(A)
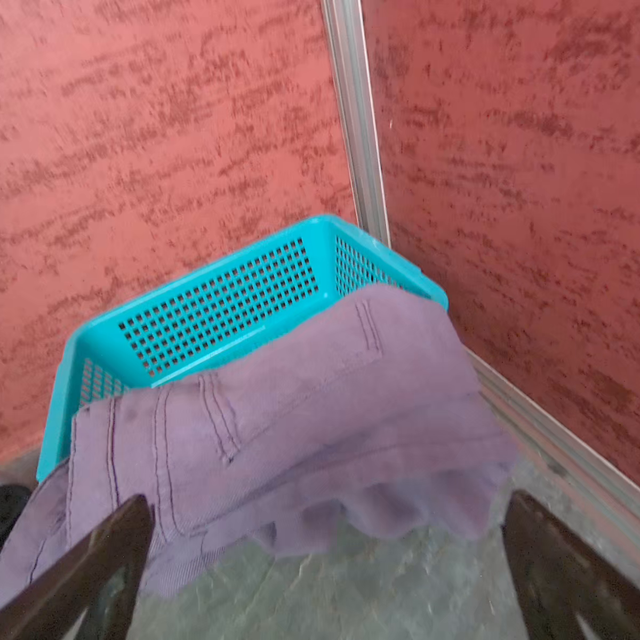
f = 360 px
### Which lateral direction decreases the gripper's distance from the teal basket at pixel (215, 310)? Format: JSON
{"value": "left"}

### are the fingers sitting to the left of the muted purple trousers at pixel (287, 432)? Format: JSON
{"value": false}

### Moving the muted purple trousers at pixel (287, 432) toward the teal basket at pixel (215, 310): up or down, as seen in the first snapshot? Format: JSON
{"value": "up"}

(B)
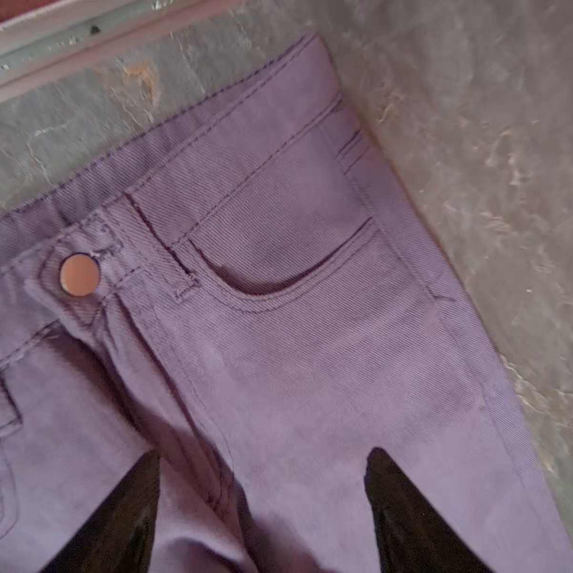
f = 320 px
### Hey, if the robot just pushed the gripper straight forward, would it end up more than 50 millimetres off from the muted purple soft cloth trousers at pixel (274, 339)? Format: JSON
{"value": false}

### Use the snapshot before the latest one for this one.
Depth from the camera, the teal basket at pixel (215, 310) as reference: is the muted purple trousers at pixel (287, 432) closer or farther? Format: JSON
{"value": "closer"}

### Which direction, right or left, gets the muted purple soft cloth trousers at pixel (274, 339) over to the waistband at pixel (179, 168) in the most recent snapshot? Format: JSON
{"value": "left"}

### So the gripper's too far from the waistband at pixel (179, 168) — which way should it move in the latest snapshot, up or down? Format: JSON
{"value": "up"}

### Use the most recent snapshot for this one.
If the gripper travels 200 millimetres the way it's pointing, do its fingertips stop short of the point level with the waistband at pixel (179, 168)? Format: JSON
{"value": false}

